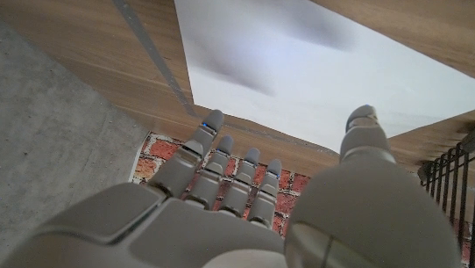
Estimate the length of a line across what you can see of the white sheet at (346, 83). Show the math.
Actual size ≈ 27.8 cm
Opposite edges: (180, 28), (448, 118)
Size in the image = √((448 − 180)² + (118 − 28)²) = 283 px
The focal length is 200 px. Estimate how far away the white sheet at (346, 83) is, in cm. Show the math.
Distance from the camera = focal length × actual size ÷ size in the image = 200 × 27.8 ÷ 283 = 19.6 cm
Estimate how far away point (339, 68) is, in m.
0.180
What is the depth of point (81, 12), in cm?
20.4
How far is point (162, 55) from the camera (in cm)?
23.5
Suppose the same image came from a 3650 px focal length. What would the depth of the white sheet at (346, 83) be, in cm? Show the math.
Distance from the camera = focal length × actual size ÷ size in the image = 3650 × 27.8 ÷ 283 = 358.6 cm
